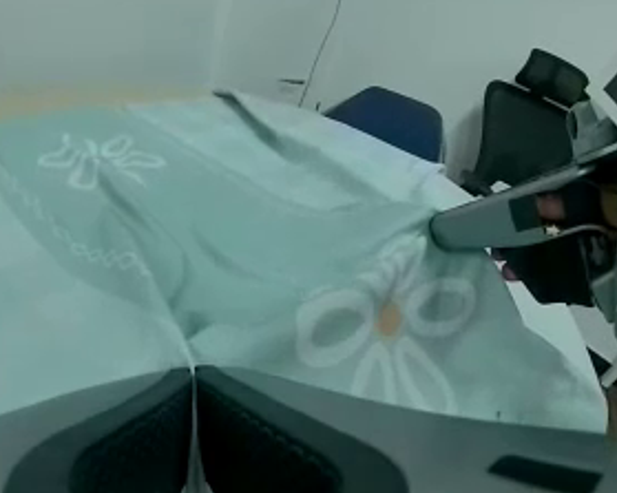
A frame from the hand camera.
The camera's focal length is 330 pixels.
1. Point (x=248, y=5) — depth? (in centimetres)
116.7cm
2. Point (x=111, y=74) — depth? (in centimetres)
87.7cm
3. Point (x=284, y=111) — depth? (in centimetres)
67.4cm
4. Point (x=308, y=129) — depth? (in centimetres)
61.0cm
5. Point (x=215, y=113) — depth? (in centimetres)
54.0cm
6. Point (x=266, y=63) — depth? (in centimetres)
144.5cm
